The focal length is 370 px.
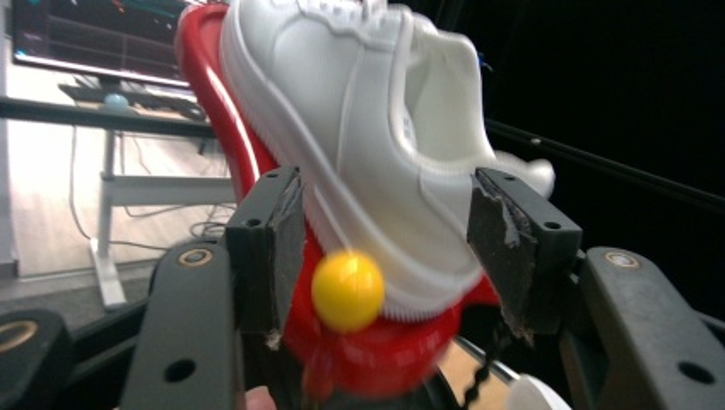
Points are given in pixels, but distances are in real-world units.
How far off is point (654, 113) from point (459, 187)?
1.171 meters

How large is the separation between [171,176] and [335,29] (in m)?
1.709

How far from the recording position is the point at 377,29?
0.599 ft

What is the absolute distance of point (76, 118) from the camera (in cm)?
84.0

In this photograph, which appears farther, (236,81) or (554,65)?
(554,65)

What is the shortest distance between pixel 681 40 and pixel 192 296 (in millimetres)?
1346

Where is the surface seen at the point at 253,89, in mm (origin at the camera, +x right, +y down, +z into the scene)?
(-65, -69, 222)

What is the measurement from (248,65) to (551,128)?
1237 mm

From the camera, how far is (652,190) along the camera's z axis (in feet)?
3.349

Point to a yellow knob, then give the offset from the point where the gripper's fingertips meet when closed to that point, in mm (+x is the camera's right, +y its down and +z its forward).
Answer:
(346,289), offset (-17, 33, 43)

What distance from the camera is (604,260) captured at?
0.072m

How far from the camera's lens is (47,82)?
1.205 meters

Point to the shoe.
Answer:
[377, 128]

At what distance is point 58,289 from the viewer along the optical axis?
1385 millimetres

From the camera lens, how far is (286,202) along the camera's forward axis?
0.094 m

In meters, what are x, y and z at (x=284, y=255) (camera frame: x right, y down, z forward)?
(-0.019, 0.012, 0.090)

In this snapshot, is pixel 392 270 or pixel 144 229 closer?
pixel 392 270

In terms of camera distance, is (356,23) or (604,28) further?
(604,28)

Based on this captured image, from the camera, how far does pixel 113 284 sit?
1457 millimetres
